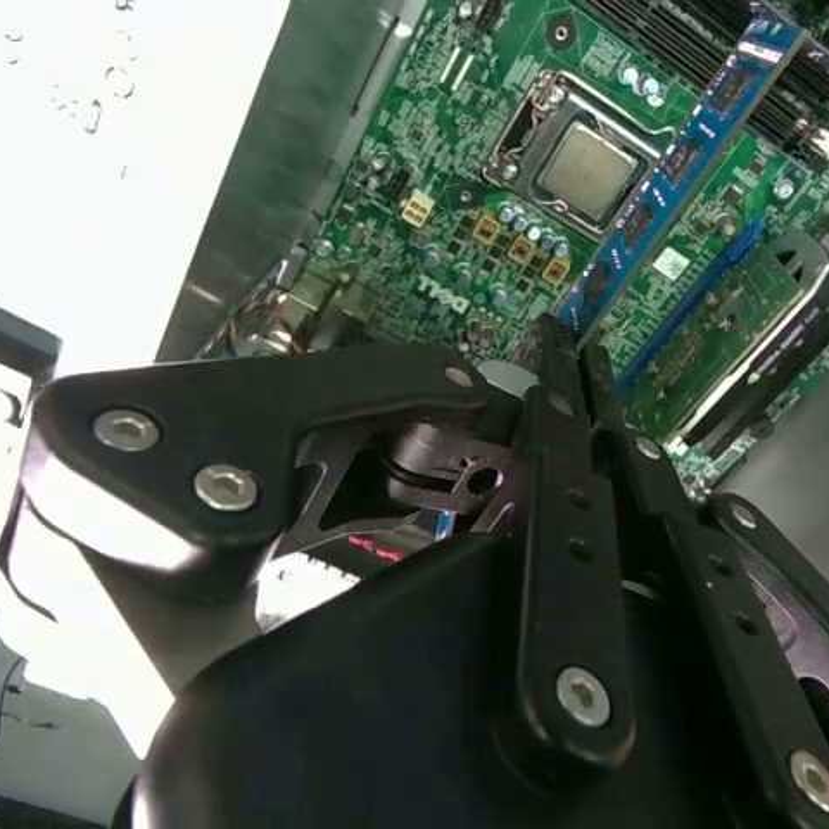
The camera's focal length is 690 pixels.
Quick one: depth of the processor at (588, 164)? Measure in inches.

11 in

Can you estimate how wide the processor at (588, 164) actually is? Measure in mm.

35 mm

